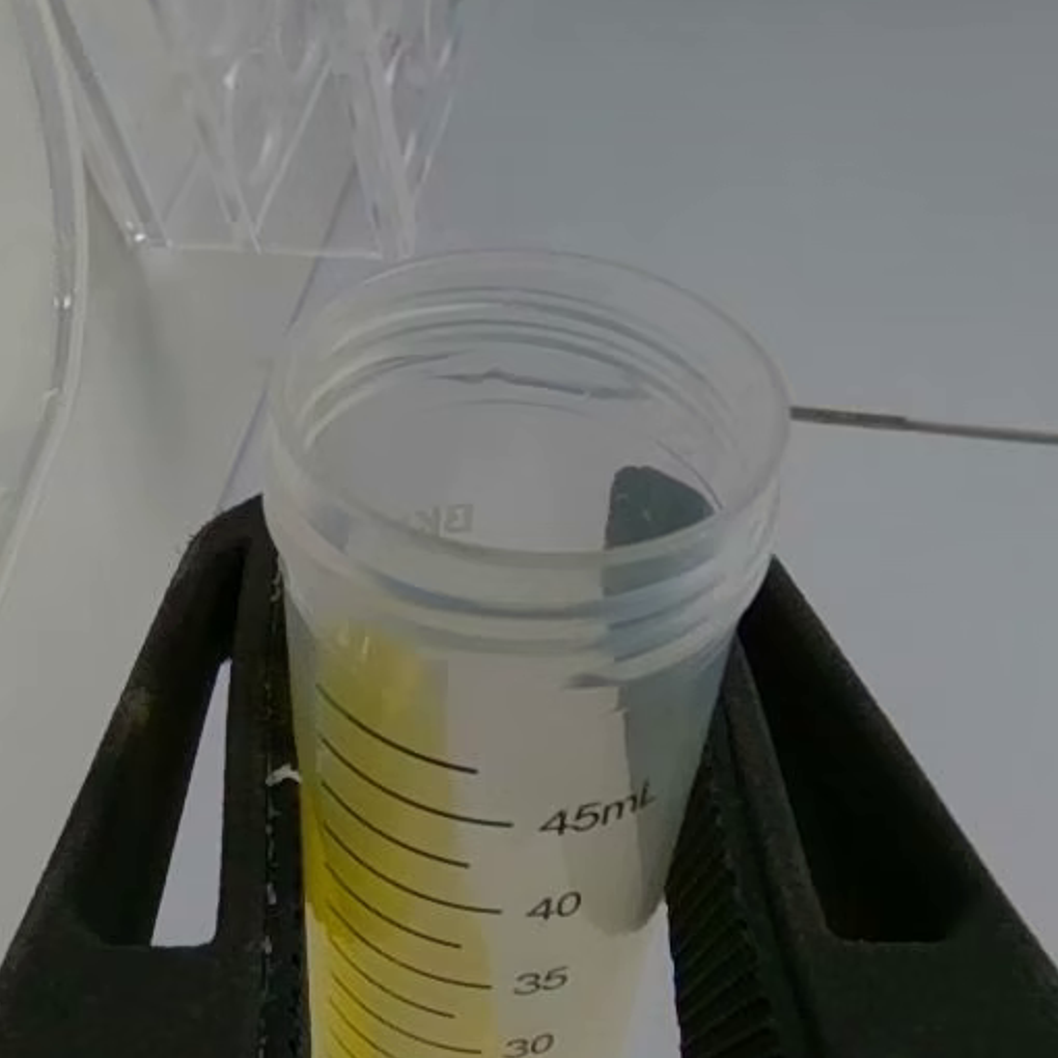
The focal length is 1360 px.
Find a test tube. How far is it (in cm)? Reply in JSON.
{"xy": [509, 629], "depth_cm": 9.1}
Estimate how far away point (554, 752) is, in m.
0.097
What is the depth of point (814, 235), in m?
0.435
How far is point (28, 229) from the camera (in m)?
0.305
